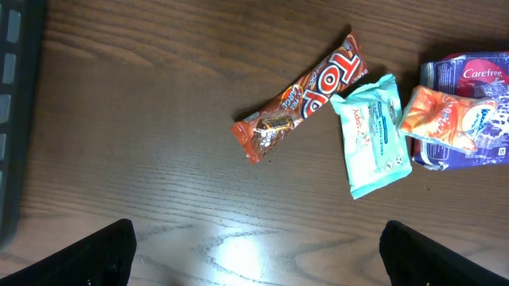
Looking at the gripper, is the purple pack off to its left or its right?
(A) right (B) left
(A) right
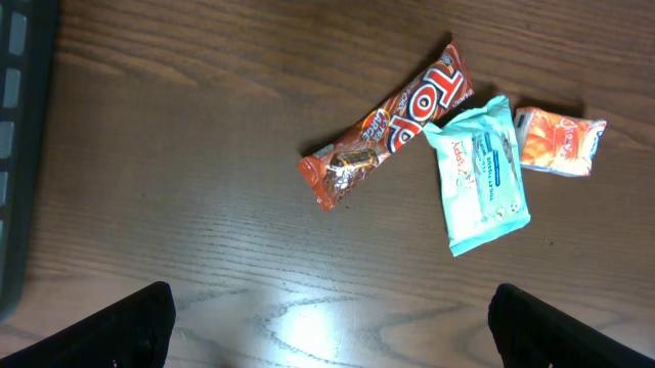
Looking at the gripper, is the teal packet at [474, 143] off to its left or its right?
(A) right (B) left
(A) right
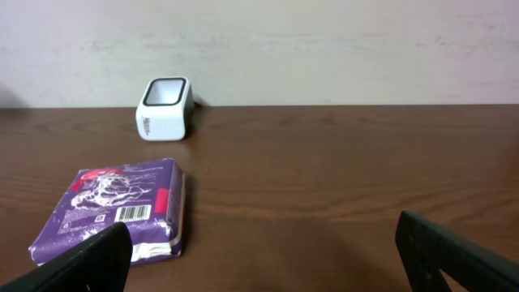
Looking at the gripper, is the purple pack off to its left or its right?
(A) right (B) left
(B) left
